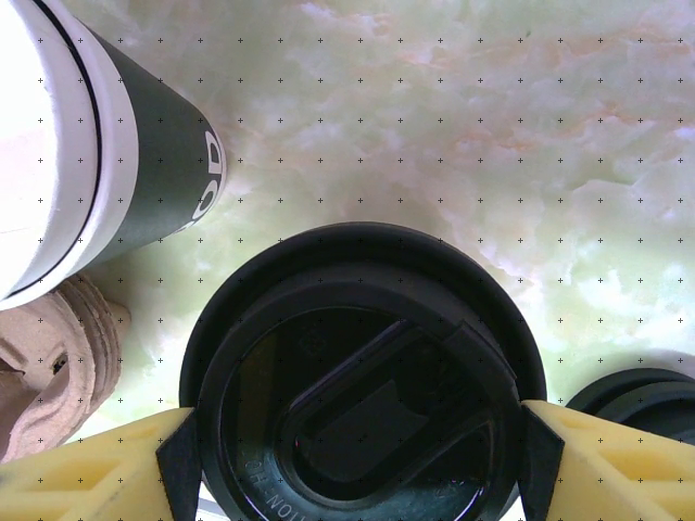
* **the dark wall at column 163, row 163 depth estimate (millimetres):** 133
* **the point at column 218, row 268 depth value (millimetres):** 216
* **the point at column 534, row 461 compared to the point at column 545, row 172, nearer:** point at column 534, row 461
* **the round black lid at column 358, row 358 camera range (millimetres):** 86
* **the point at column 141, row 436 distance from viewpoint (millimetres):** 77
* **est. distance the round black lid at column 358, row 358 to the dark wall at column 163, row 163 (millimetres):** 92
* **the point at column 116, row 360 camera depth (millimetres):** 180
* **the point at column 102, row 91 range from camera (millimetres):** 98
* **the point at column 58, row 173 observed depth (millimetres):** 84
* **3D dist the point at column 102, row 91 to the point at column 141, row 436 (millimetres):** 78
